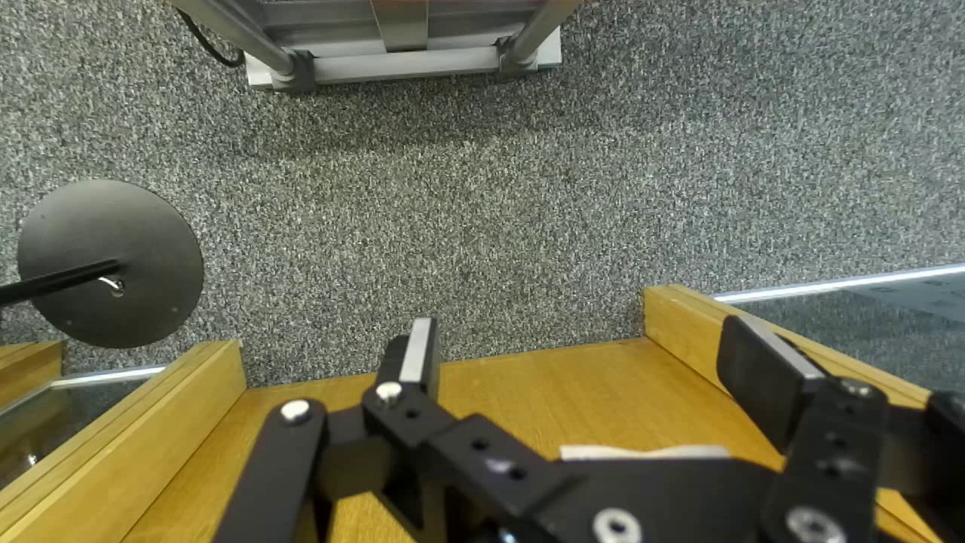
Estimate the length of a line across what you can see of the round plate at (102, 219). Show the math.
True span ≈ 34.7 cm
Edges: (110, 181), (110, 347)
Span in pixels = 347 − 181 = 166 px
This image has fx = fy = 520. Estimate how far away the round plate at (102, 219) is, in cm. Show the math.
Depth = focal length × true span / span in pixels = 520 × 34.7 / 166 = 108.7 cm
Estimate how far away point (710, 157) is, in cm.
115.4
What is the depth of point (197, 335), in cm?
111.3
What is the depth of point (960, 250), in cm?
126.4
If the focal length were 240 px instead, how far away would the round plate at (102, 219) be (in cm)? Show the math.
Depth = focal length × true span / span in pixels = 240 × 34.7 / 166 = 50.2 cm
